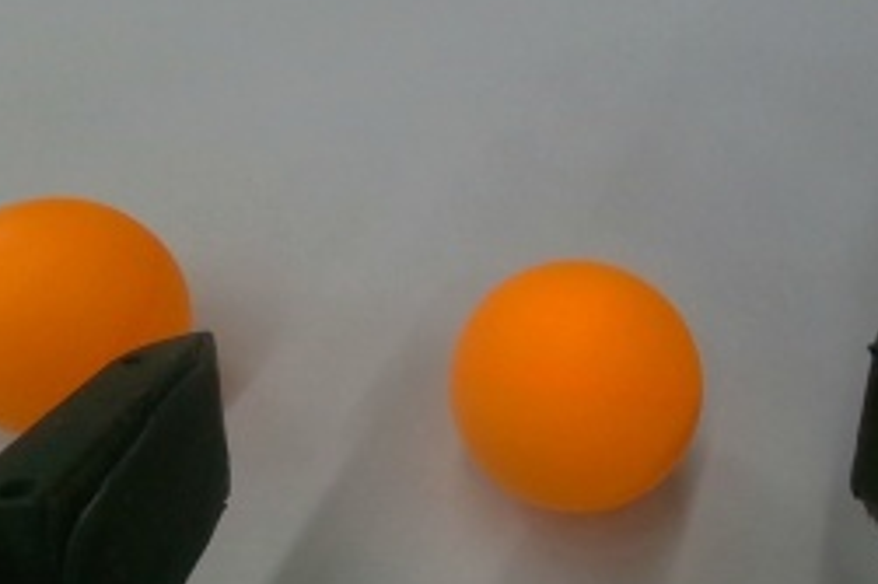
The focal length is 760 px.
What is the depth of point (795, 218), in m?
0.191
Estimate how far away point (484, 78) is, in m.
0.220
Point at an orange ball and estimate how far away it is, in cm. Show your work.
Position in the image: (578, 379)
Edges: (452, 386), (701, 386)
Apparent size = 701 - 452 = 249 px
True size ≈ 3.7 cm
Distance from the camera = focal length · true size / apparent size = 760 · 3.7 / 249 = 11.3 cm
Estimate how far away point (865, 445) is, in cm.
9.1
